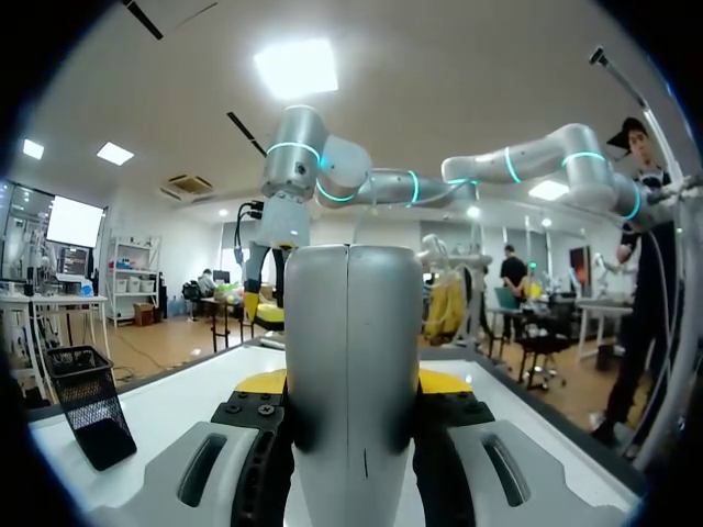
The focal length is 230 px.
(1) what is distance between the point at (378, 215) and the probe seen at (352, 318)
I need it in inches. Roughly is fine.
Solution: Around 200 inches.
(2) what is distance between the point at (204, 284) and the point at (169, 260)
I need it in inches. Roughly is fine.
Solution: Around 40 inches.
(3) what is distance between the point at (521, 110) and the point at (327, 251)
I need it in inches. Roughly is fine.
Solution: Around 107 inches.
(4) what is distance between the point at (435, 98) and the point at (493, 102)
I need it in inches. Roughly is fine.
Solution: Around 24 inches.
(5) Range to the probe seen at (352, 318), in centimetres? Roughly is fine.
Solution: Around 7 centimetres.
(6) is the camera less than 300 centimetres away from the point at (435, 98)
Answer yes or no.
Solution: Yes.
